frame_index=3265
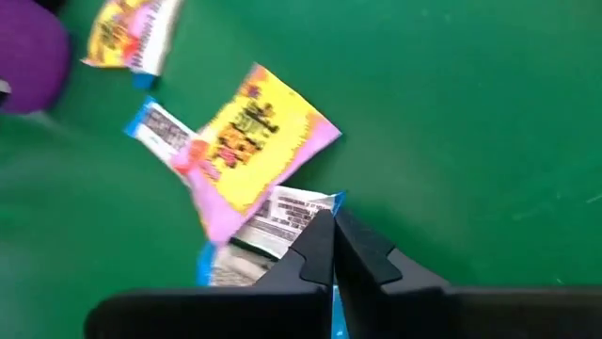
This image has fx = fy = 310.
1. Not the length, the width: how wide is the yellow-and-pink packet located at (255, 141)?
8.3 cm
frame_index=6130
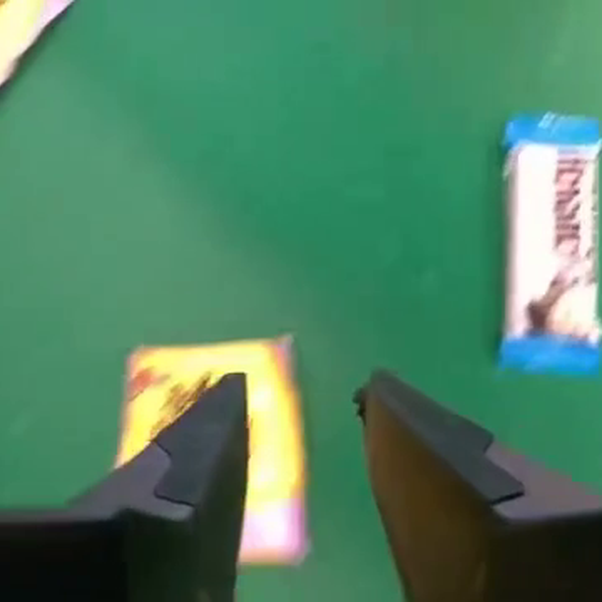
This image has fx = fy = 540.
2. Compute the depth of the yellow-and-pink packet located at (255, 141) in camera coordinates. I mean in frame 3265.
16.1 cm
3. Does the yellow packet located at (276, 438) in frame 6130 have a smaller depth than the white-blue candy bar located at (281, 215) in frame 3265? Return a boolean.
False
